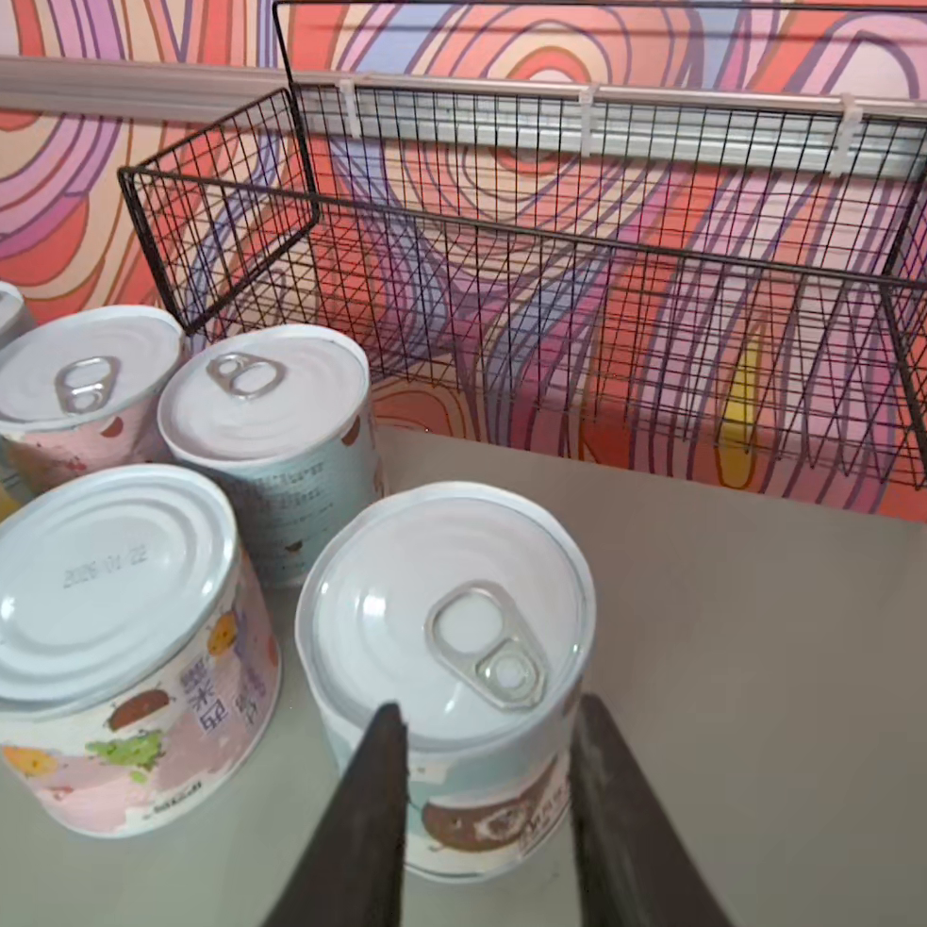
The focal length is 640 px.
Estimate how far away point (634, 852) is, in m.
0.065
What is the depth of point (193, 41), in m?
0.462
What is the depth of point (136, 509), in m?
0.191
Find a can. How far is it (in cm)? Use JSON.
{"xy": [103, 646], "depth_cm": 15.8}
